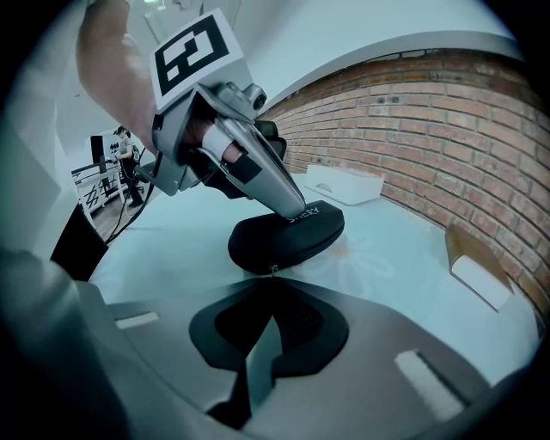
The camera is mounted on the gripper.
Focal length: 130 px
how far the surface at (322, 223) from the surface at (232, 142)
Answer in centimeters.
12.3
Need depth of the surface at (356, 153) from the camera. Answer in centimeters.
58.3
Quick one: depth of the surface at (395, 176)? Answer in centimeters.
42.5
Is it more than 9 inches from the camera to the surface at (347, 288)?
No
